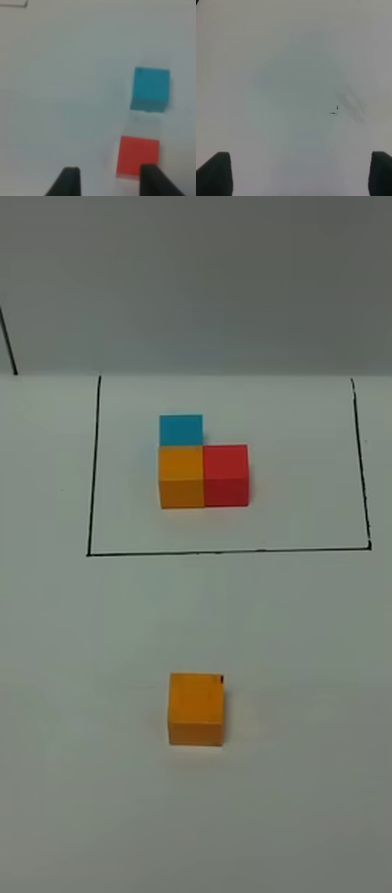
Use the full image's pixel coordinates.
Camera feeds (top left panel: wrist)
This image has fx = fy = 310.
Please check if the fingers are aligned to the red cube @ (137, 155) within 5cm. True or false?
False.
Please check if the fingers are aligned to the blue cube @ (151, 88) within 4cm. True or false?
False.
